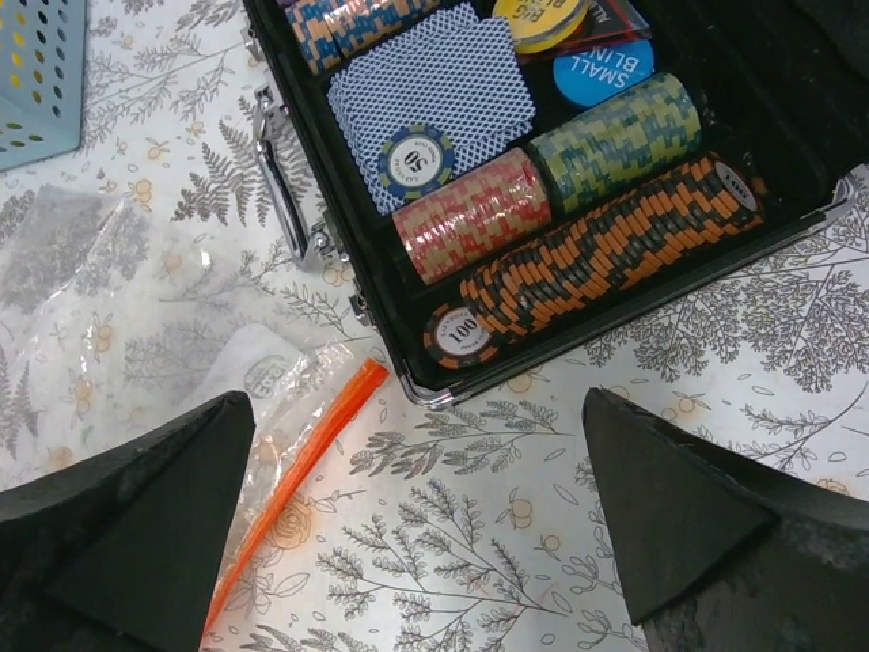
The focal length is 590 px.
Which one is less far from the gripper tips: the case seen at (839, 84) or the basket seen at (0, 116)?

case

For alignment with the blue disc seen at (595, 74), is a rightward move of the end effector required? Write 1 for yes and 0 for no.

1

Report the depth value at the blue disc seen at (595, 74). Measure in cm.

30.2

